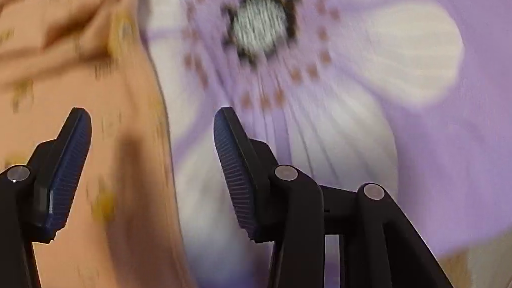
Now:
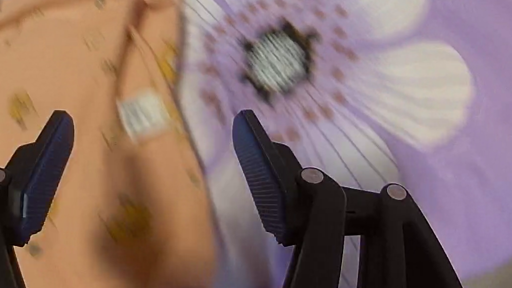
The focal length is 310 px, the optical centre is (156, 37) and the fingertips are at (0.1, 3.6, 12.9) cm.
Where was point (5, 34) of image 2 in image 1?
out of view
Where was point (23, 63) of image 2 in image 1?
[7, 48]
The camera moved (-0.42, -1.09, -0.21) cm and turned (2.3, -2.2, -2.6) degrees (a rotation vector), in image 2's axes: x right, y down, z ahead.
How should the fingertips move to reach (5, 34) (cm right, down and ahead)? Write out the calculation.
Match in image 1: out of view, so can't triangulate
Depth ≈ 28.2 cm
Right of the camera ≈ -15.1 cm
Down from the camera ≈ -0.4 cm
From the fingertips = (right, down, depth) - fingertips = (-15.1, -0.4, 28.2) - (0.1, 3.6, 12.9) = (-15.2, -4.0, 15.3) cm
Between the fingers? no
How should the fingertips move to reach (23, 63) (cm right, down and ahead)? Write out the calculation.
Match in image 1: (7, 48)
Lens distortion: too large to triangulate
Depth ≈ 24.3 cm
Right of the camera ≈ -11.2 cm
Down from the camera ≈ 2.2 cm
From the fingertips = (right, down, depth) - fingertips = (-11.2, 2.2, 24.3) - (0.1, 3.6, 12.9) = (-11.3, -1.4, 11.4) cm
Between the fingers? no
